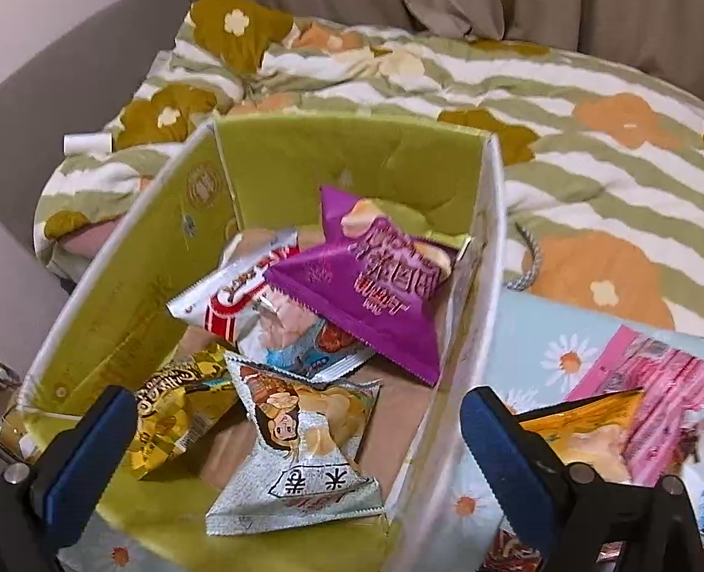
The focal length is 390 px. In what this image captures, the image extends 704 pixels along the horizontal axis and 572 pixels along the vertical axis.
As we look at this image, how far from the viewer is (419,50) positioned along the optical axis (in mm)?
871

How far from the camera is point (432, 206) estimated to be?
1.027 ft

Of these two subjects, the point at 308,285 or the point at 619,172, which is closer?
the point at 308,285

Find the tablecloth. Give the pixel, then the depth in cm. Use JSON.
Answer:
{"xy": [548, 346], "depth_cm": 28.1}

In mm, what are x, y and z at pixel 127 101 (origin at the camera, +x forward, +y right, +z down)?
(978, -700, -599)

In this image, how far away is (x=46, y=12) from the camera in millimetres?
664

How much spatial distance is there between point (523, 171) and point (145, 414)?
654 millimetres

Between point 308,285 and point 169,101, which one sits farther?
point 169,101

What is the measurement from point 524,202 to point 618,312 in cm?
23.6

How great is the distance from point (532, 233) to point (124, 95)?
119.5cm

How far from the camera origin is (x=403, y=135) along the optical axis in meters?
0.28

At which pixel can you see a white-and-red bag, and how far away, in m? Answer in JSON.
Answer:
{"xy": [232, 295], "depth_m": 0.257}

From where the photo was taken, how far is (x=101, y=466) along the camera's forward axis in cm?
7.2

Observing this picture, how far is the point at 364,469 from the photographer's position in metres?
0.24

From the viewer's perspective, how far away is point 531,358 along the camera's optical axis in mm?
279

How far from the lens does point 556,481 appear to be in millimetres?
69

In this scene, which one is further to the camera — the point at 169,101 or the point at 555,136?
the point at 169,101

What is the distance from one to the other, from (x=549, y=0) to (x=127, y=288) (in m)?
1.31

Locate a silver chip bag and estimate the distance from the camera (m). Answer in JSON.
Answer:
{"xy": [302, 454], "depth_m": 0.183}

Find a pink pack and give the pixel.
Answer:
[659,384]

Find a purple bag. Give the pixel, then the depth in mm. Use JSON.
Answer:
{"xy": [373, 284], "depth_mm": 246}

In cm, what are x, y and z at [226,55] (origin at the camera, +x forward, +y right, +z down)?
(89.5, -32.8, -64.5)

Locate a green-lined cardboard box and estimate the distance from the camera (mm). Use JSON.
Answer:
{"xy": [122, 327], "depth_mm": 258}
